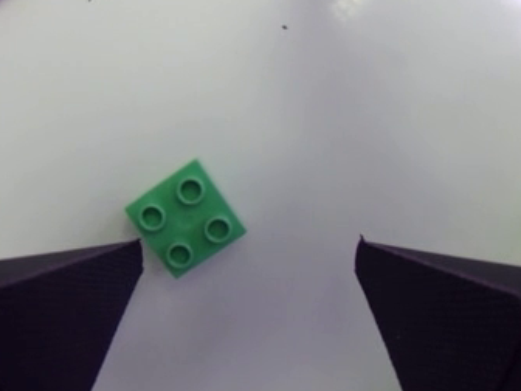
What width must the gripper clear to close on the small green brick?
A. 0.015 meters
B. 0.007 meters
C. 0.031 meters

C. 0.031 meters

